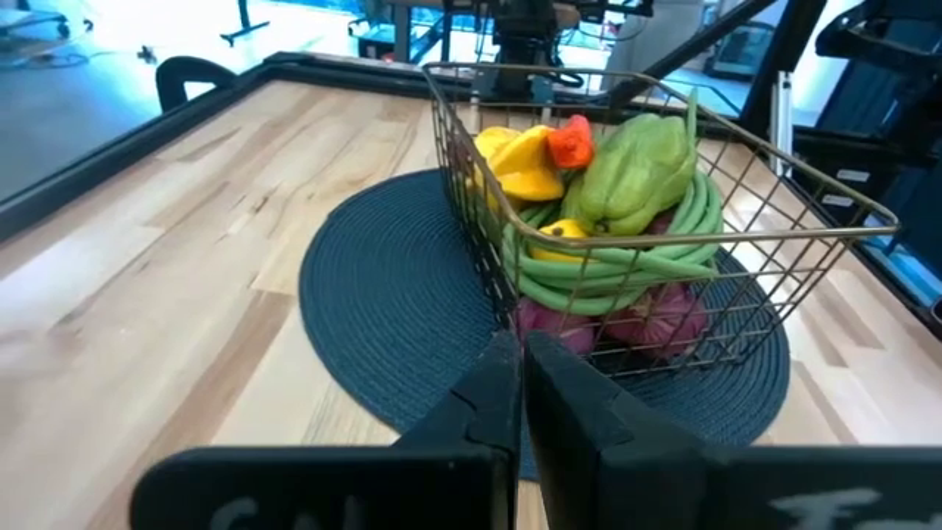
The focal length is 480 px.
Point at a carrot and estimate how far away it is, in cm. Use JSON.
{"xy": [570, 139], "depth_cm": 33.2}
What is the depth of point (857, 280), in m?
0.439
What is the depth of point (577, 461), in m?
0.068
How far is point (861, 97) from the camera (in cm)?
304.5
